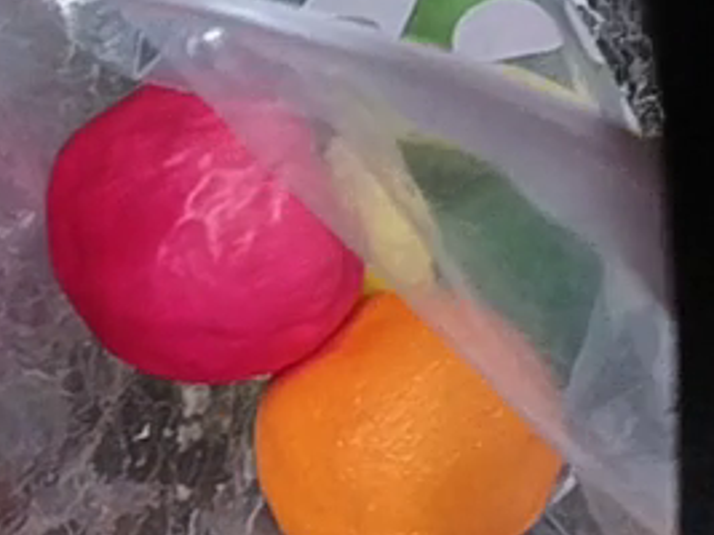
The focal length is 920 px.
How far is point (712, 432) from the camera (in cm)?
7.6
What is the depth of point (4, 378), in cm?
27.2
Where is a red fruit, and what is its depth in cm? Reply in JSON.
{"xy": [199, 271], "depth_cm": 18.2}
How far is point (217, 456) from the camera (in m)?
0.306
